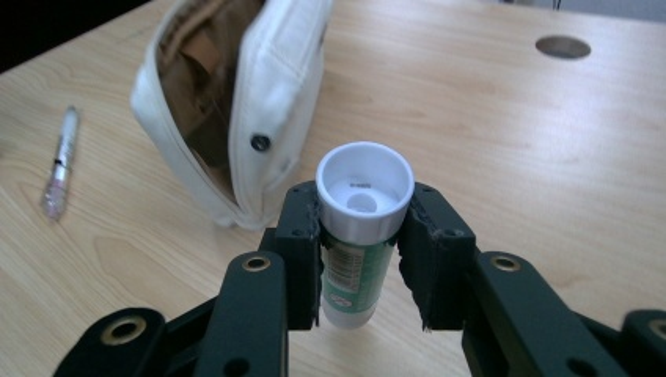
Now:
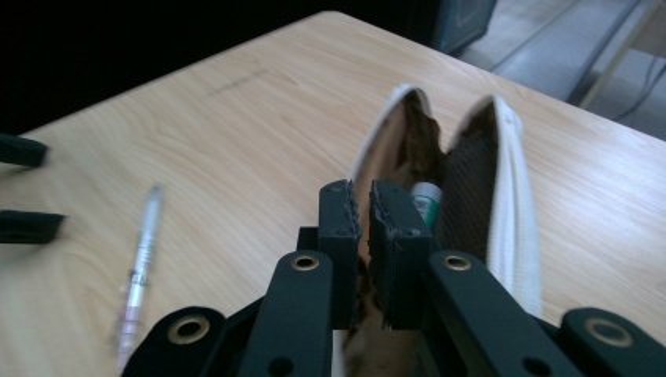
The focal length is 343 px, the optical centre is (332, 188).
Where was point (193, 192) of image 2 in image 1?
[107, 108]
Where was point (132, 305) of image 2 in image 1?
[58, 178]
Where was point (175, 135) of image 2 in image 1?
[88, 76]
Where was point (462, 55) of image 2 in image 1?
hidden
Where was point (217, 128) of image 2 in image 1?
[125, 64]
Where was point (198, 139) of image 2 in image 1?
[109, 74]
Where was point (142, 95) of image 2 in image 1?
[55, 54]
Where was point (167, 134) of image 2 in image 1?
[81, 76]
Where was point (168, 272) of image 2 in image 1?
[88, 159]
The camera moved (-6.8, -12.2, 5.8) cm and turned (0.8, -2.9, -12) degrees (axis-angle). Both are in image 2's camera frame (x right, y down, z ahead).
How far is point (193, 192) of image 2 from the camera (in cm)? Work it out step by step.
Same point in image 1: (107, 108)
Lens distortion: small
Without the rotation = (107, 108) rotated by (-0.8, 2.9, 12) degrees = (152, 74)
Parallax in y = 74 - 192 = -118 px
Pixels from centre = 74 - 188 = -114 px
Depth = (focal length * move down - pixels from centre * move ahead) / parallax = (343 * (-12.2) - (-114) * 5.8) / (-118) = (-4184.6 - (-661.2)) / (-118) = -3523.4 / (-118) = 29.9 cm
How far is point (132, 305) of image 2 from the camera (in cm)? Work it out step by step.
Same point in image 1: (58, 178)
Lens distortion: small
Without the rotation = (58, 178) rotated by (-0.8, 2.9, 12) degrees = (93, 130)
Parallax in y = 130 - 305 = -175 px
Pixels from centre = 130 - 188 = -58 px
Depth = (focal length * move down - pixels from centre * move ahead) / parallax = (343 * (-12.2) - (-58) * 5.8) / (-175) = (-4184.6 - (-336.4)) / (-175) = -3848.2 / (-175) = 22.0 cm
